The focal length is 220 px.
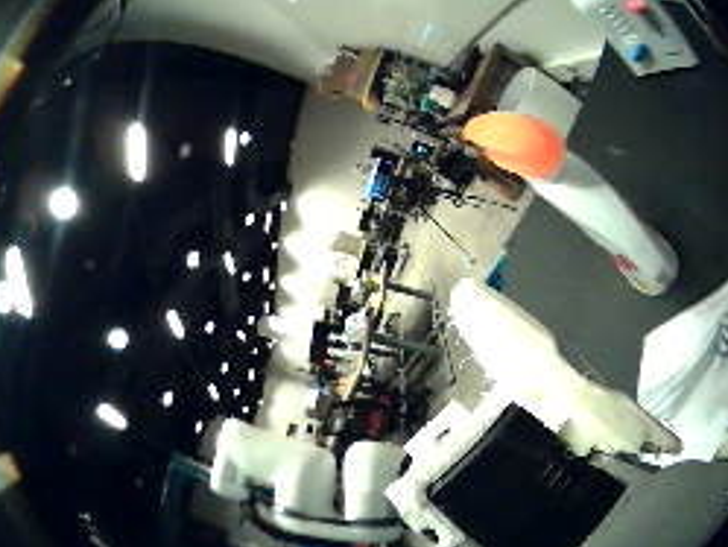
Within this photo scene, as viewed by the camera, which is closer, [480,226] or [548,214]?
[548,214]

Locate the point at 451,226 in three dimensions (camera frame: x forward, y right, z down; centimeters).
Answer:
(269.6, 112.4, -61.5)

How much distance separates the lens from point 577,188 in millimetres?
98

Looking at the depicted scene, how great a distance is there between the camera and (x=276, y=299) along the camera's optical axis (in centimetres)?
723.8

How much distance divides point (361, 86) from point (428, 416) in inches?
120.82

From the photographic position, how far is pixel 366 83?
147.5cm

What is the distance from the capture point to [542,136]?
0.08 m

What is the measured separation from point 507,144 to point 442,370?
2176mm

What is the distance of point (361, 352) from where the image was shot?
1.73 meters

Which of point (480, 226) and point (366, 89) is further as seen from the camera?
point (480, 226)

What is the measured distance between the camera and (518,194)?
1346 mm

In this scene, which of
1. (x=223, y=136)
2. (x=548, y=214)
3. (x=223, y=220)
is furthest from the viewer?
(x=223, y=220)

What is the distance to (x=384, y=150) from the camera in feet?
15.10

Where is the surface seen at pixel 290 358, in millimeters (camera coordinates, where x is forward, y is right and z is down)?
(6863, -2418, 2711)

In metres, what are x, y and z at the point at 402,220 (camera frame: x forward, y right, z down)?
(5.232, 0.895, -1.279)

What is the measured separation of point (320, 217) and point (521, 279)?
6034 millimetres

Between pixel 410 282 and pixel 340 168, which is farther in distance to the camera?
pixel 340 168

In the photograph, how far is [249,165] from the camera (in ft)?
14.04

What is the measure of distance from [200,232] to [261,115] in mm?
2642

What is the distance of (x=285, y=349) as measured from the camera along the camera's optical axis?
22.994 ft

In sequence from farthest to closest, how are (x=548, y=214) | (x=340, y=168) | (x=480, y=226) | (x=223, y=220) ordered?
1. (x=340, y=168)
2. (x=223, y=220)
3. (x=480, y=226)
4. (x=548, y=214)

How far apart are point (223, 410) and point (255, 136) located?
6.78 meters

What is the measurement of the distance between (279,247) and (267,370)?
157.77 inches
